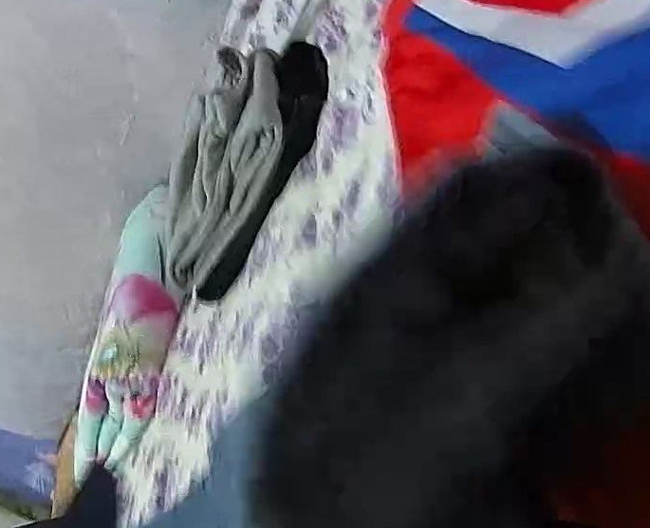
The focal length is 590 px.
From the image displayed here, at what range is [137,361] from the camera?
2.532 feet

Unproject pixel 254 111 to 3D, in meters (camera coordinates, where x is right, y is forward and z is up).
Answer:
(-0.066, 0.542, 0.145)

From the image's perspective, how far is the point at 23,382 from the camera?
132.4 cm

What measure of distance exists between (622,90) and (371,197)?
0.195 m

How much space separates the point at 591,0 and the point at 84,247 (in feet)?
3.664

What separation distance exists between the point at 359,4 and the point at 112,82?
1.769 ft

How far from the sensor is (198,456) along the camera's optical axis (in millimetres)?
517

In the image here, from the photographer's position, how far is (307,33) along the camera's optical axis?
2.212 ft

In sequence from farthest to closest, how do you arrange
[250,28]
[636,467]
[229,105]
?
[250,28]
[229,105]
[636,467]

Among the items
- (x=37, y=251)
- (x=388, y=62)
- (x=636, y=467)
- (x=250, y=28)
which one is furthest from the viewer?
(x=37, y=251)

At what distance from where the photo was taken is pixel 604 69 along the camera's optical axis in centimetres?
15.7

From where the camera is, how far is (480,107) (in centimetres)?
22.8

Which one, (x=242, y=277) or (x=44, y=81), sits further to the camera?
(x=44, y=81)

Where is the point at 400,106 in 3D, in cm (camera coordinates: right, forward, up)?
(4.2, 31.1, 8.6)

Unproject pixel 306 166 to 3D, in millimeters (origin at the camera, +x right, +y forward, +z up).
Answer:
(-17, 519, 87)

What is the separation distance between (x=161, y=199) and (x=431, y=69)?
31.81 inches

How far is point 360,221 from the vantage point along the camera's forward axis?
1.110 feet

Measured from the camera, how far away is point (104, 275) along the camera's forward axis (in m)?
1.171

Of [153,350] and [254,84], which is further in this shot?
[153,350]

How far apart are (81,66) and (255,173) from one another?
1.763ft

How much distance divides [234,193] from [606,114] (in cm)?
46.6

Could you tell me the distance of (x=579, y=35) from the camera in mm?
175

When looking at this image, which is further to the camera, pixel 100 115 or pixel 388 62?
pixel 100 115
